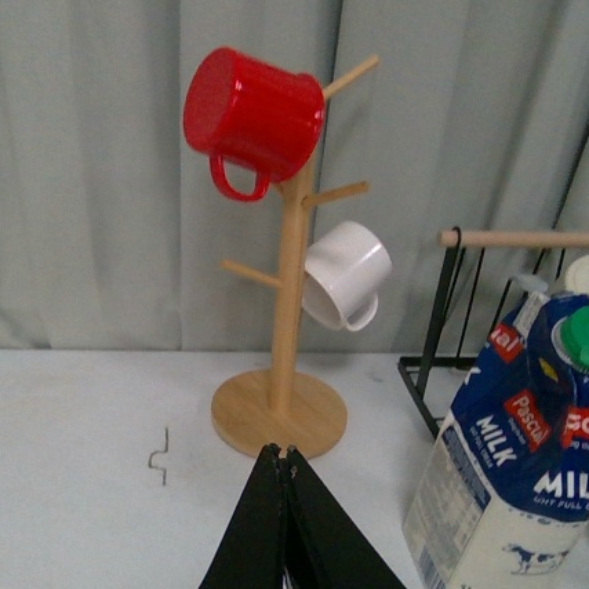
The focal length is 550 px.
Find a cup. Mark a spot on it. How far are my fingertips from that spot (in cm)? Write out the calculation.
Where the fingertips would meet: pixel (267, 450), depth ≈ 10.2 cm
Cup: pixel (251, 112), depth ≈ 33.0 cm
Ahead = object depth - fingertip depth = 33.0 - 10.2 = 22.8 cm
Right of the fingertips ≈ 1.1 cm
Down from the fingertips ≈ -15.5 cm
Total distance = √(ahead² + right² + down²) = √(22.8² + 1.1² + (-15.5)²) = 27.6 cm
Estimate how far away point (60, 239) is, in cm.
50.5
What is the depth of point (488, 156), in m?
0.487
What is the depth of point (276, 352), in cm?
46.6
